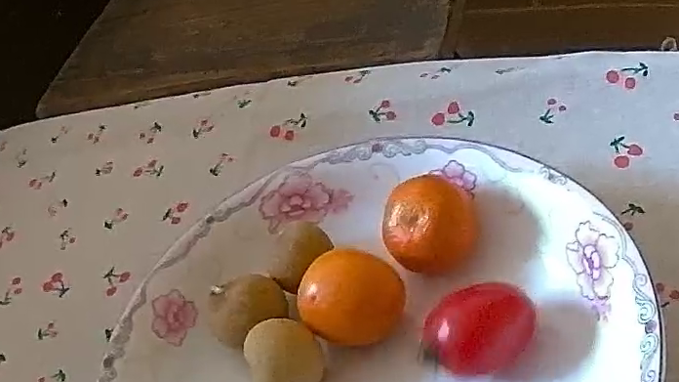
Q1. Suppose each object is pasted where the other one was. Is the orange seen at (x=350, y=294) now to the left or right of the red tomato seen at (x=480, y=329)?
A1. right

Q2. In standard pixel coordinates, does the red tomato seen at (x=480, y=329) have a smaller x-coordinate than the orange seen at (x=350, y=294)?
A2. no

